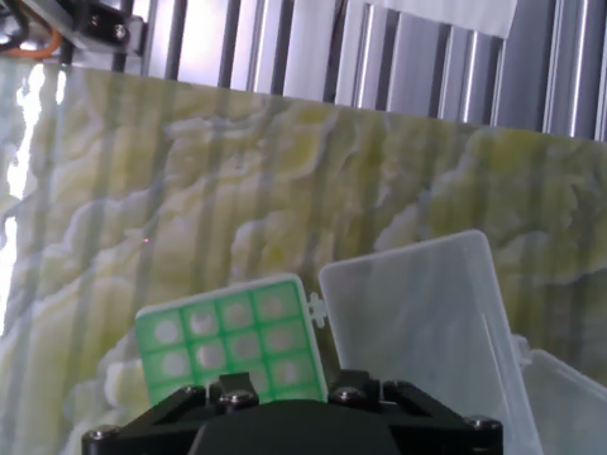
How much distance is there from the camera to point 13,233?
16.53 inches

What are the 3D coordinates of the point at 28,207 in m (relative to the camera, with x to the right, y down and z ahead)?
(-0.202, -0.014, 0.421)

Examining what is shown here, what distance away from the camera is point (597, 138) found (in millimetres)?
428

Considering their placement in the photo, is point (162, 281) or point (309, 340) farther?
point (162, 281)

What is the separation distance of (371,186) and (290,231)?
0.069m

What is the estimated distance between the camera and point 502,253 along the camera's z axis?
16.58 inches

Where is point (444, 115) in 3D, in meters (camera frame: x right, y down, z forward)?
(0.106, -0.084, 0.428)

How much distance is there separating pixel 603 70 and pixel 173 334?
0.368 m

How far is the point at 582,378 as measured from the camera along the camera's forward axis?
41.8 centimetres

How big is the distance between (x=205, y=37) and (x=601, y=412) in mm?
400

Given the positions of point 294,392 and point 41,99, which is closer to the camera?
point 294,392

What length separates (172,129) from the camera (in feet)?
1.389

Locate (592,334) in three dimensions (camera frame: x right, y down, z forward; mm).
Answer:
(210, 78, 419)

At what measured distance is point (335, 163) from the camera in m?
0.423

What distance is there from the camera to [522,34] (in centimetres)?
43.1

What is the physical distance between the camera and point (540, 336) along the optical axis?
419 mm

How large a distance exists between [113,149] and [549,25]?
0.340m

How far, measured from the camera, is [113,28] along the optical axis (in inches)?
16.20

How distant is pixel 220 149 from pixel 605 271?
0.972 feet

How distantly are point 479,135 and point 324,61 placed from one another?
0.129 meters

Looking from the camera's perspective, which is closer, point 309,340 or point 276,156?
point 309,340
